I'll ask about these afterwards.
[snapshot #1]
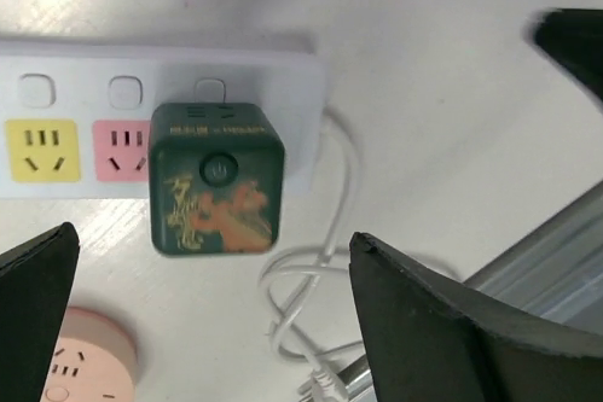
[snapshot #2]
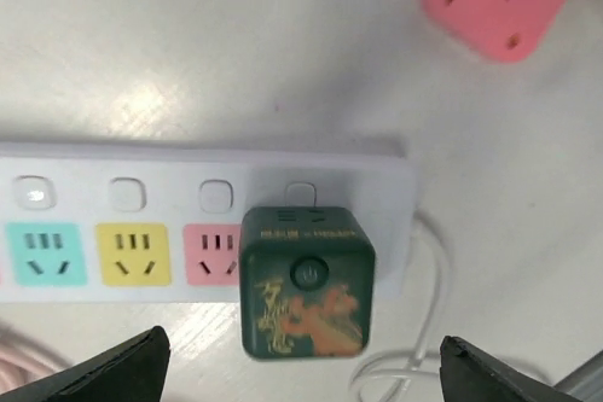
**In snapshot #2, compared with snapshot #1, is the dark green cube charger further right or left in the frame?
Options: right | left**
right

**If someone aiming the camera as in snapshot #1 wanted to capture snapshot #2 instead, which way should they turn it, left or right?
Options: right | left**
left

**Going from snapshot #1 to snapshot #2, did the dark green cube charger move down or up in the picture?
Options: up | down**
down

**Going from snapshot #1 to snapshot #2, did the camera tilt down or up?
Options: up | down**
up

